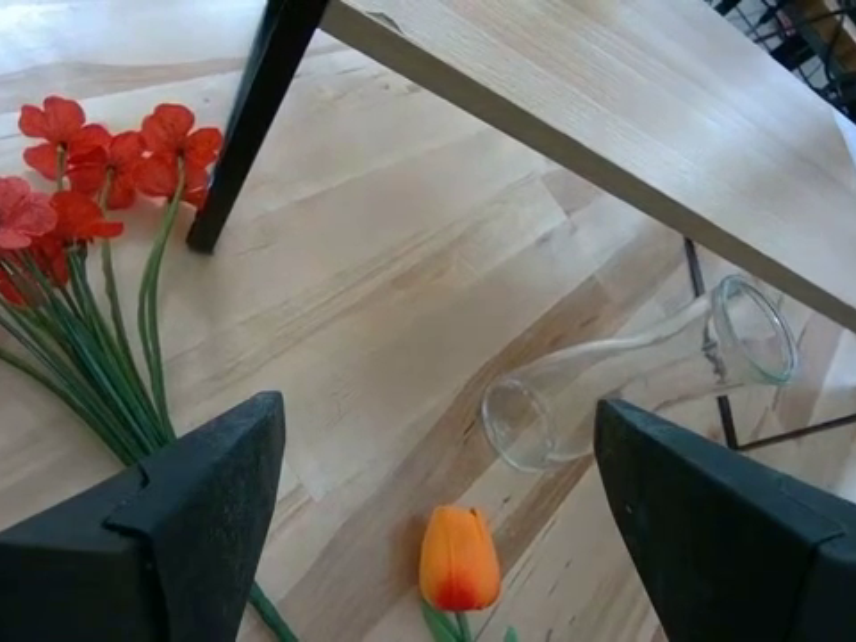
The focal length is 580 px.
Should an alarm that triggers when the empty vase at (635, 371) is left of the gripper in the camera view stay silent?
Yes.
If the photo were read like a map with north at the top, which of the orange tulip at (460, 557) or the empty vase at (635, 371) would be further south?
The orange tulip.
If the empty vase at (635, 371) started tipping sideways toward the orange tulip at (460, 557), which side of the empty vase at (635, 371), right or left as the camera sees it, would need a brace?
Left.
